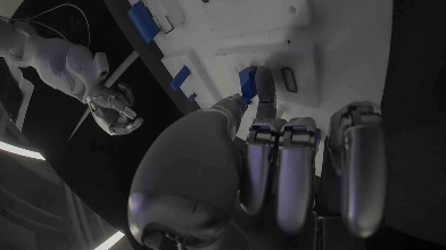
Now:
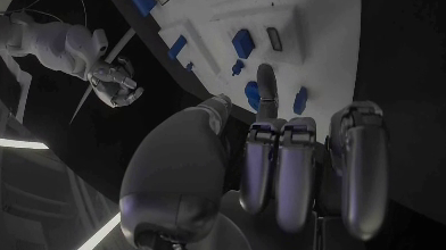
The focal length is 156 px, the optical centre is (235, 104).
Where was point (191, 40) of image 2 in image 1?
[195, 71]
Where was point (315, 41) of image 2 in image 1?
[334, 82]
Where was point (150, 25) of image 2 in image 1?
[153, 51]
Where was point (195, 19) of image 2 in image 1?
[200, 51]
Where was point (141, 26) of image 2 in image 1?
[144, 51]
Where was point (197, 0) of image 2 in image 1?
[203, 31]
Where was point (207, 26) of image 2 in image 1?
[213, 59]
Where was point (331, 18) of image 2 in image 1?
[354, 59]
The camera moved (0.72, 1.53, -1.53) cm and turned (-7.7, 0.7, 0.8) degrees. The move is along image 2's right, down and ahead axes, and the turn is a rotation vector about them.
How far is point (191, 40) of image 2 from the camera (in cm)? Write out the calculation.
Match in image 1: (195, 71)
Lens distortion: too large to triangulate
Depth by eye ≈ 25.2 cm
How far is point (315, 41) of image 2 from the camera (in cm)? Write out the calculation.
Match in image 1: (334, 82)
Lens distortion: too large to triangulate
Depth by eye ≈ 12.5 cm
